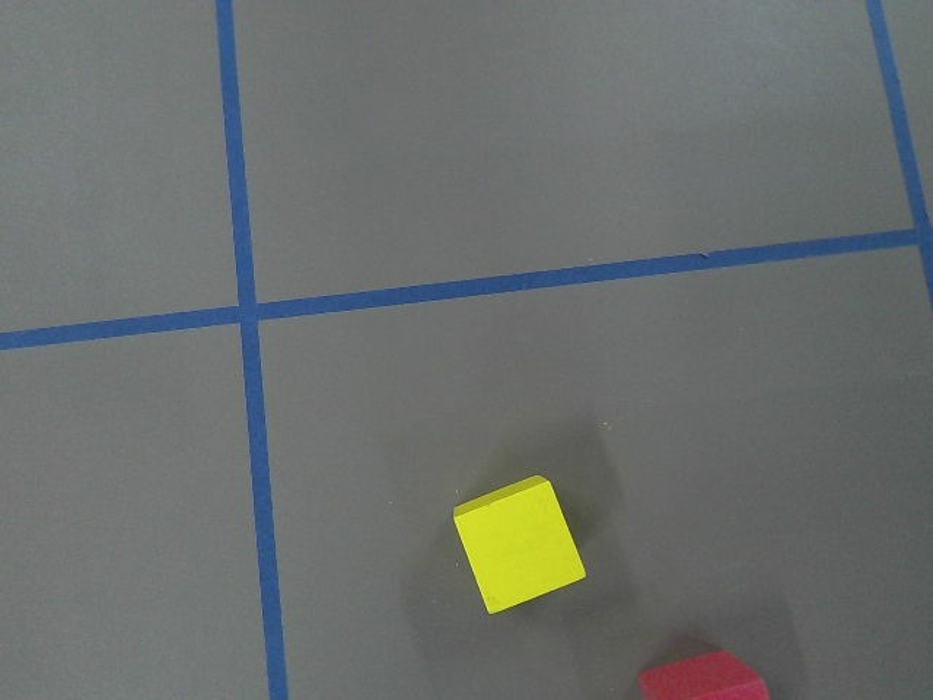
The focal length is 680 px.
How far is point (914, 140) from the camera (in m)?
0.404
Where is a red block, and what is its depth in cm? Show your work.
Position in the image: (710, 677)
Endpoints: (640, 675), (757, 675)
Apparent span = 757 - 640 = 117 px
True span ≈ 6.0 cm
Depth = focal length * true span / apparent span = 680 * 6.0 / 117 = 34.9 cm
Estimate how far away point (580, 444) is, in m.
0.382
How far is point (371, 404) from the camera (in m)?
0.383
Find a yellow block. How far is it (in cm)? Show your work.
Position in the image: (522, 554)
Endpoints: (470, 561), (566, 524)
Apparent span = sqrt((566 - 470)^2 + (561 - 524)^2) = 103 px
True span ≈ 5.0 cm
Depth = focal length * true span / apparent span = 680 * 5.0 / 103 = 33.0 cm
